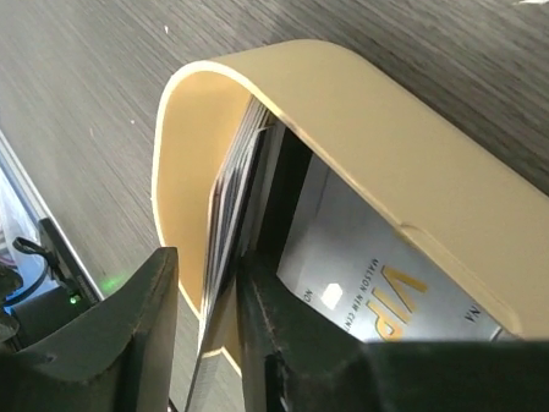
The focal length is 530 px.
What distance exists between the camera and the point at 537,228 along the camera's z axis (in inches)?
4.22

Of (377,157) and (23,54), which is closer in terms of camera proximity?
(377,157)

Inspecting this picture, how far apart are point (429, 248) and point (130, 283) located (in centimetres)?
6.0

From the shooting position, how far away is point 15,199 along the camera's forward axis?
593 mm

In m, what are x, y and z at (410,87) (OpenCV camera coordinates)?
(0.034, -0.031, 0.140)

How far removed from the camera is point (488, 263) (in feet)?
0.312

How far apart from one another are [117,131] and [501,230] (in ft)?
0.794

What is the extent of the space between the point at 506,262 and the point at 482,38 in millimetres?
53

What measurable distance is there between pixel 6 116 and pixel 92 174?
0.219 m

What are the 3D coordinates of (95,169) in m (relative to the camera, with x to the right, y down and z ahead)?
(-0.123, -0.025, 0.351)

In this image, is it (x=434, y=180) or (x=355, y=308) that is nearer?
(x=434, y=180)

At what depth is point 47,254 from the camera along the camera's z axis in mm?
511

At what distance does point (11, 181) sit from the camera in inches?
23.16

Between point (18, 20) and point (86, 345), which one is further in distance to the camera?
point (18, 20)

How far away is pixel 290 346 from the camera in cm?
7.8

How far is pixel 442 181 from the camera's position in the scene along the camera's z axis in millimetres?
109

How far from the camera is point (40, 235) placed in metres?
0.536

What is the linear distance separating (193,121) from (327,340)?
95mm

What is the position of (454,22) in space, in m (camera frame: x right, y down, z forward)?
(0.041, -0.042, 0.125)

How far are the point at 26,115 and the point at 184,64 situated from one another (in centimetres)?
29.0

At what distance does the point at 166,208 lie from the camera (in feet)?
0.593

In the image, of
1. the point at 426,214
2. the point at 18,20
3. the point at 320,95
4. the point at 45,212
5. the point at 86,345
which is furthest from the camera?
the point at 45,212

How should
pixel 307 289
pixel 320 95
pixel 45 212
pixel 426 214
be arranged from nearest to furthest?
pixel 426 214 < pixel 320 95 < pixel 307 289 < pixel 45 212
